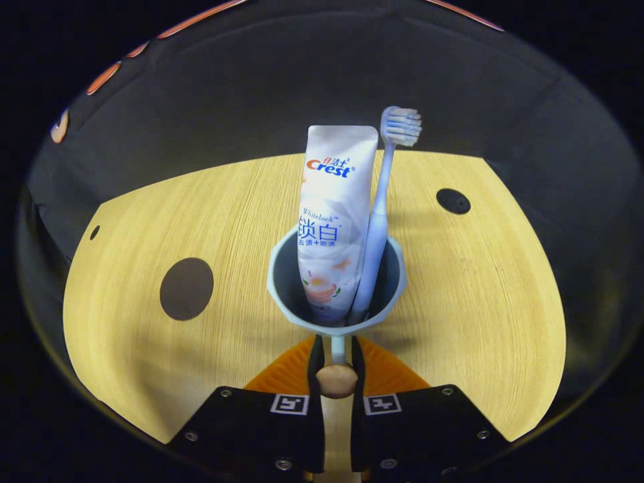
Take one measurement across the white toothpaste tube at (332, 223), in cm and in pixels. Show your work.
Physical span ~ 3.6 cm
Opposite edges: (298, 220), (367, 228)
Span in the image = sqrt((367 - 298)**2 + (228 - 220)**2) = 69 px
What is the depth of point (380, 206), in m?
0.109
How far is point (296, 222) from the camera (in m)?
0.263
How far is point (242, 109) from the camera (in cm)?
22.9
